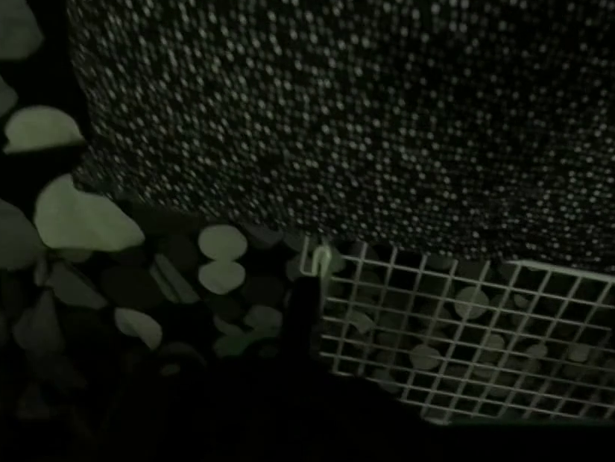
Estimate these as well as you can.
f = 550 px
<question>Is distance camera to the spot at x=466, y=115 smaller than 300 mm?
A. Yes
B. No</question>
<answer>B</answer>
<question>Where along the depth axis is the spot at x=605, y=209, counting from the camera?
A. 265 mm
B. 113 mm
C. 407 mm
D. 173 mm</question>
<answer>C</answer>
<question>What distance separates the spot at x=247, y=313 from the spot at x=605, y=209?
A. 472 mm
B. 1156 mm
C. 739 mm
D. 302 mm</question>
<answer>A</answer>
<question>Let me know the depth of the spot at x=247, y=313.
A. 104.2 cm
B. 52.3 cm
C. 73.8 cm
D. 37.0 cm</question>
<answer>C</answer>
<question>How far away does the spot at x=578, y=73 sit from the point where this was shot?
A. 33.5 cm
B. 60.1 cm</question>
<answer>A</answer>
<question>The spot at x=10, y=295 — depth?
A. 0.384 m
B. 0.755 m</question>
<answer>B</answer>
